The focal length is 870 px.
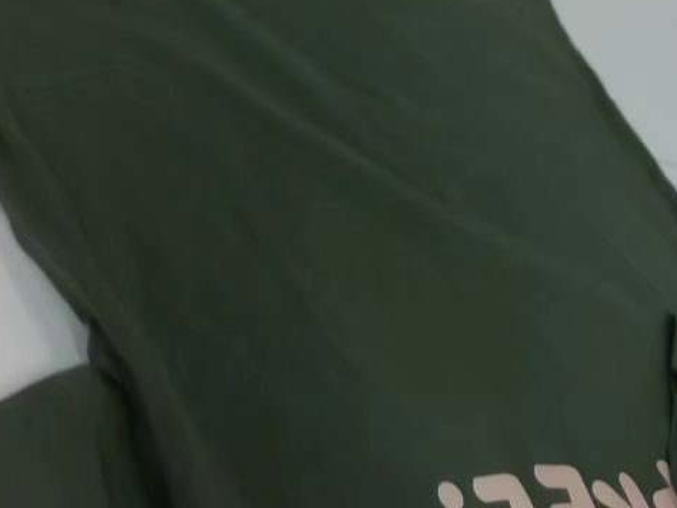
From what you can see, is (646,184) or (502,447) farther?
(646,184)

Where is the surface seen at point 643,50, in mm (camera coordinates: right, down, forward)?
(283, -189, 841)

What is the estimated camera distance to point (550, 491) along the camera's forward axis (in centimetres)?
41.7

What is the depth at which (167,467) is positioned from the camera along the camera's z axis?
11.70 inches

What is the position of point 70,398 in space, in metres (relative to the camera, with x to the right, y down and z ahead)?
(-0.097, 0.052, 0.309)

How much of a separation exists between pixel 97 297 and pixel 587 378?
278mm

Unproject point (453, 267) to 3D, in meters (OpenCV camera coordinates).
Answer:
(0.063, 0.008, 0.484)

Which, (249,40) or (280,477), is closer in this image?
(280,477)

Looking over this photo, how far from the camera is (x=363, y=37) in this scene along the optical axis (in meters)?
0.586

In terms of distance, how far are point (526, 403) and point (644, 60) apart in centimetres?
49.3

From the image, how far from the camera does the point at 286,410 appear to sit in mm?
363

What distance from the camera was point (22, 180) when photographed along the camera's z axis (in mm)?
365

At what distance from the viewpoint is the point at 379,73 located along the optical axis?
0.570 m

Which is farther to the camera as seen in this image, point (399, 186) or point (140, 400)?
point (399, 186)

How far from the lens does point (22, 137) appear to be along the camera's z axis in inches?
14.90

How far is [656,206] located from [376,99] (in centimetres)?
23.9

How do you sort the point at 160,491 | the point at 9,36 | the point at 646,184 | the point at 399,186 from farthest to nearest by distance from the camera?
the point at 646,184 > the point at 399,186 > the point at 9,36 > the point at 160,491

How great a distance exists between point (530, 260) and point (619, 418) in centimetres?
10.5

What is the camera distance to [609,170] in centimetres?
64.9

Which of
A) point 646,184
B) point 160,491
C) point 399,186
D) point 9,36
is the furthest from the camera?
point 646,184

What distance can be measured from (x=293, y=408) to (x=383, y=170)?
0.187 m

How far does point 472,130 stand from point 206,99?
201 millimetres

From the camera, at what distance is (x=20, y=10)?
0.428 meters
